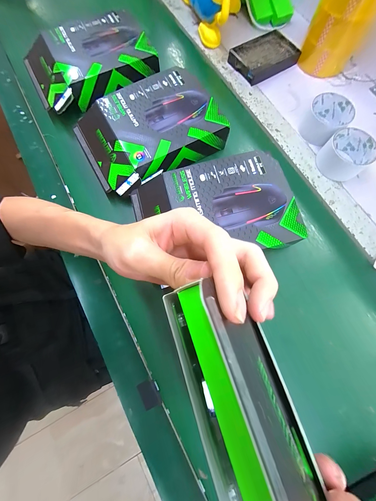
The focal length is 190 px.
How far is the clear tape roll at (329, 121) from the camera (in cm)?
37.4
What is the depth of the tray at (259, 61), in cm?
43.0
